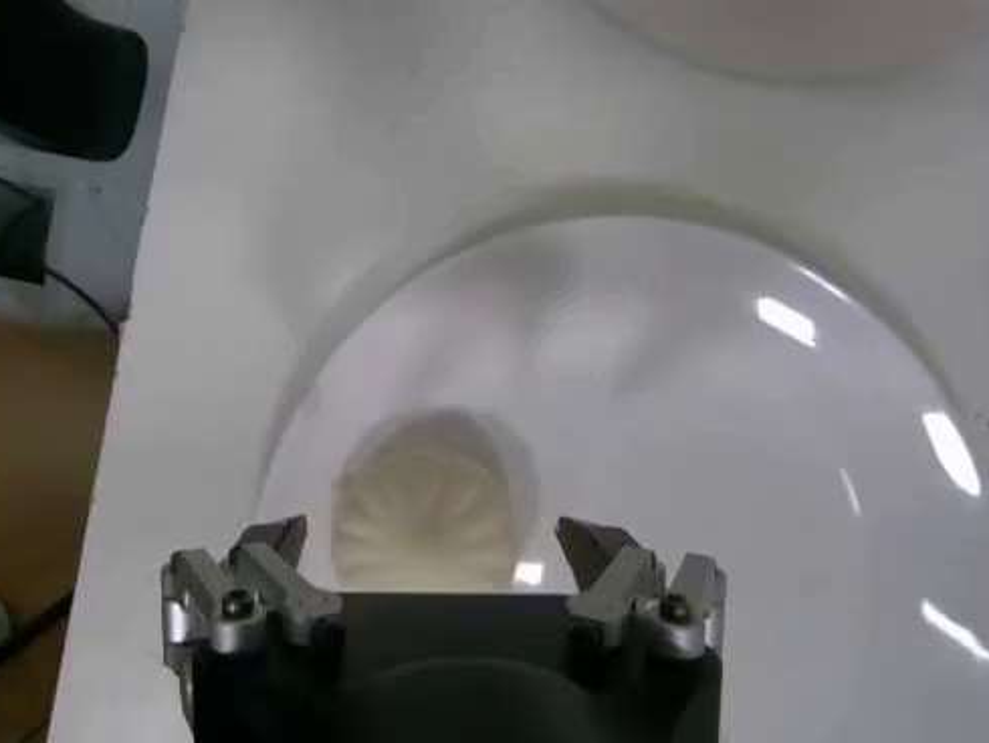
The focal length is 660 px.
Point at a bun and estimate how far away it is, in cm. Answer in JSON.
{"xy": [434, 550], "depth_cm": 29.3}
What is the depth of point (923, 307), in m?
0.29
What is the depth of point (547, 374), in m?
0.30
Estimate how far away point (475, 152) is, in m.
0.30
